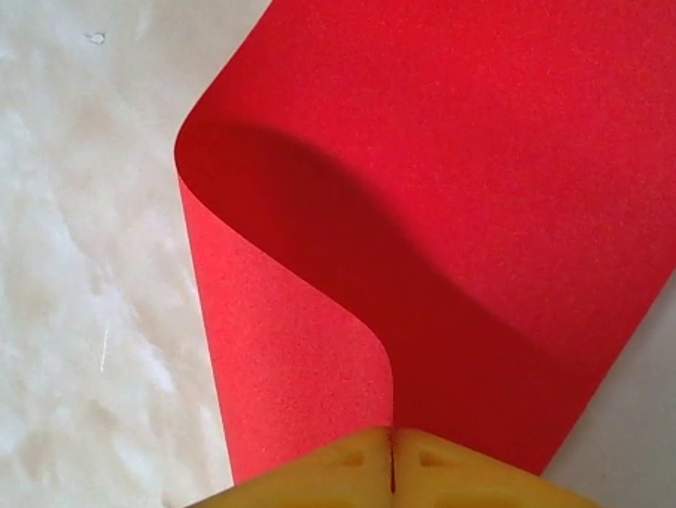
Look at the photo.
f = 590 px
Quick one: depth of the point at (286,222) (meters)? 0.12
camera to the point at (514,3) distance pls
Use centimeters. 10
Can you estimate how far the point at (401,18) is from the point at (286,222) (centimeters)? 5
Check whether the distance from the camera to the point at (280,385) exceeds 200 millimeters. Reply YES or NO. NO
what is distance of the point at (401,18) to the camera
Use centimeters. 11
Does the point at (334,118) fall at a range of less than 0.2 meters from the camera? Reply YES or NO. YES
